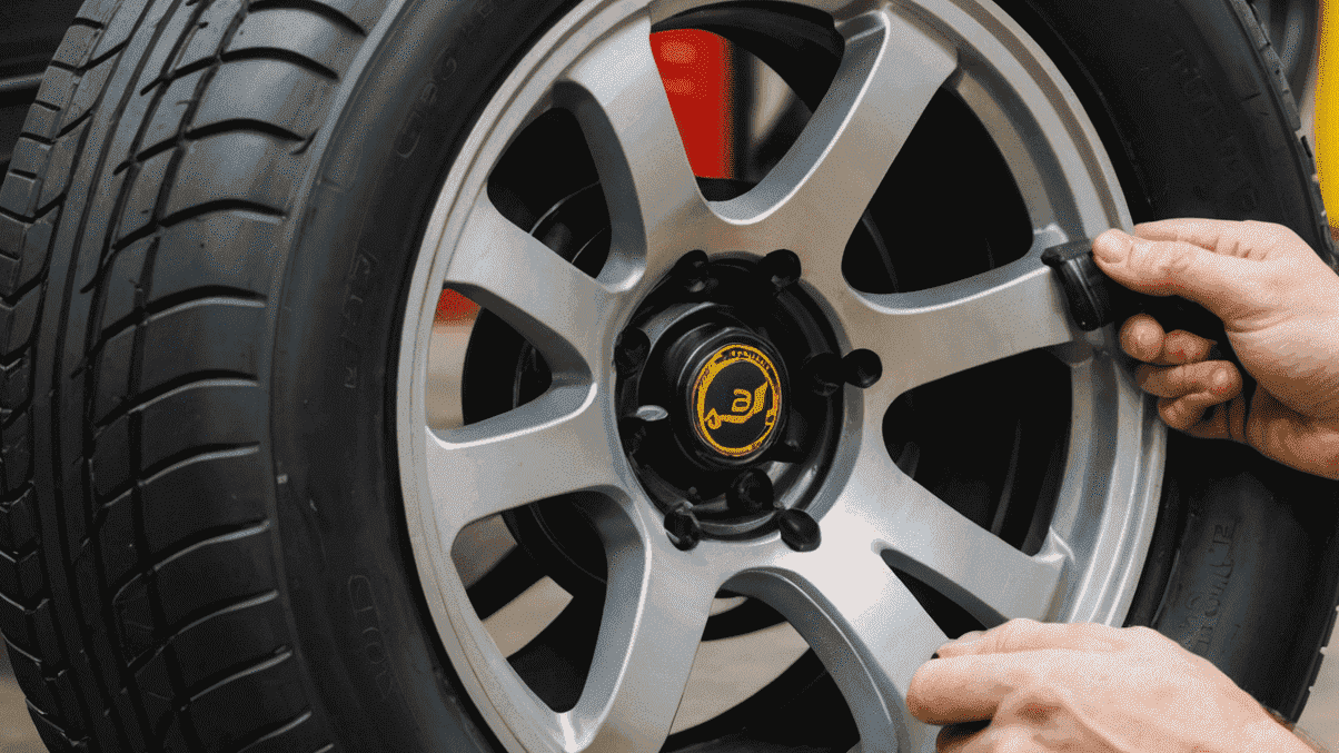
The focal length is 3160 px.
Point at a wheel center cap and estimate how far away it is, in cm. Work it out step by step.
Position in the image: (734, 399)
Endpoints: (731, 339), (736, 459)
Size in the image = √((736 − 731)² + (459 − 339)²) = 120 px
Physical size ≈ 5.7 cm
Depth = focal length × physical size ÷ size in the image = 3160 × 5.7 ÷ 120 = 150.1 cm
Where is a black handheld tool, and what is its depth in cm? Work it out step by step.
Position in the image: (1122, 300)
Endpoints: (1040, 261), (1233, 354)
Size in the image = √((1233 − 1040)² + (354 − 261)²) = 214 px
Physical size ≈ 10.6 cm
Depth = focal length × physical size ÷ size in the image = 3160 × 10.6 ÷ 214 = 156.5 cm
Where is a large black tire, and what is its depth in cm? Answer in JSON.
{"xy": [290, 336], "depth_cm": 133.1}
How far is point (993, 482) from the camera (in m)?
1.664
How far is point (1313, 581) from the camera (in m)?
1.628
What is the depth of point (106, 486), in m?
1.349
